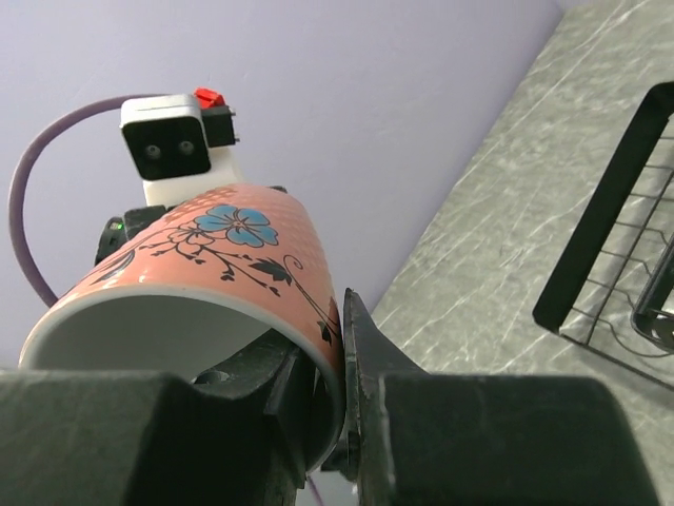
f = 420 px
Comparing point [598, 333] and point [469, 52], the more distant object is point [469, 52].
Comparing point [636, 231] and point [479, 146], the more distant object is point [479, 146].
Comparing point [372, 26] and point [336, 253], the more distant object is point [336, 253].
